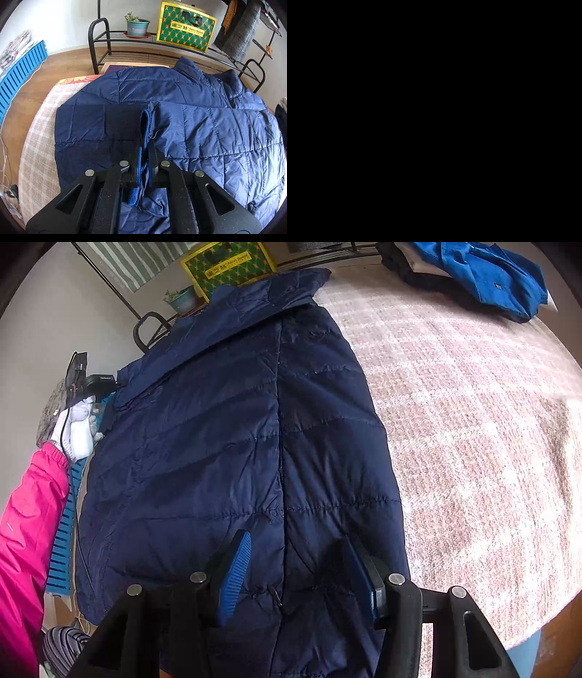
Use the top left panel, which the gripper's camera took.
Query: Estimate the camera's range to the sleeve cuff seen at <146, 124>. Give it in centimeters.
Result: 12.7cm
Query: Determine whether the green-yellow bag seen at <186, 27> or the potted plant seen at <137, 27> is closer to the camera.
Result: the green-yellow bag
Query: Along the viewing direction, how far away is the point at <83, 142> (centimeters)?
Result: 12.6cm
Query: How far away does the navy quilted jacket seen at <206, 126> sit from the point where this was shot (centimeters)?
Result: 14.5cm
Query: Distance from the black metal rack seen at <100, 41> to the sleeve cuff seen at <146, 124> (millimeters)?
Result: 712mm
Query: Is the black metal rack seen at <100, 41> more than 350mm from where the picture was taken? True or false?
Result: true
